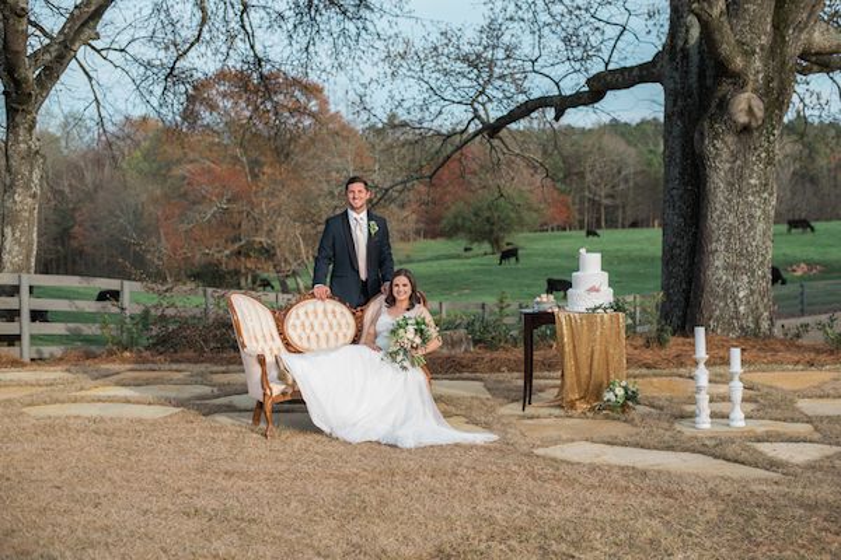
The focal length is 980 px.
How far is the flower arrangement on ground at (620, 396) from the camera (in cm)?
842.2
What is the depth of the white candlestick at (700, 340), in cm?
788.7
